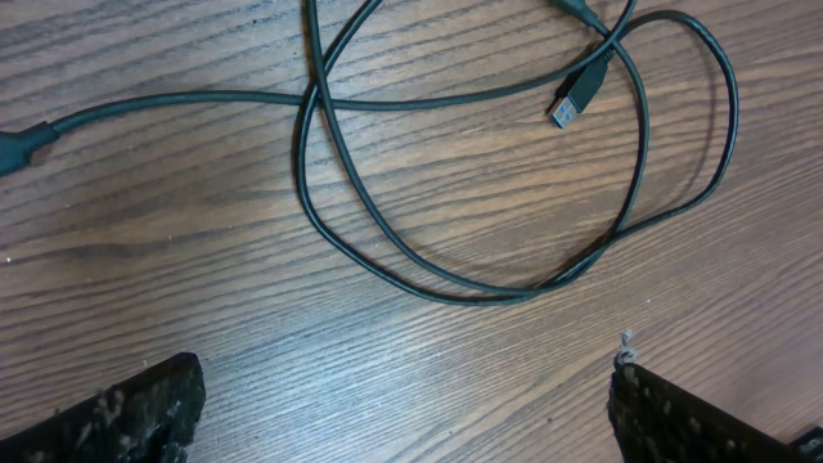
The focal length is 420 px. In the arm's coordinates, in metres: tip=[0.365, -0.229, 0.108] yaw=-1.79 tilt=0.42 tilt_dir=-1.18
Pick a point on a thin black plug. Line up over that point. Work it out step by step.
Thin black plug: at (23, 142)
Spot straight below the gripper: (328, 251)
Error right in the picture ≈ -0.109 m
Error up in the picture ≈ 0.051 m
Picture right, in the arm's axes = (cos(yaw), sin(yaw)) = (cos(-1.79), sin(-1.79)) = (-0.217, -0.976)
Picture up, in the arm's axes = (-sin(yaw), cos(yaw)) = (0.976, -0.217)
Move = error right × picture right + error up × picture up = -0.109 × (-0.217, -0.976) + 0.051 × (0.976, -0.217) = (0.073, 0.095) m
Goal = tip + move = (0.365, -0.229) + (0.073, 0.095) = (0.438, -0.134) m
Length of the move = √(0.073² + 0.095²) = 0.120 m
Lined up before moving (within 0.02 m)? 0.120 ≥ 0.02, so no
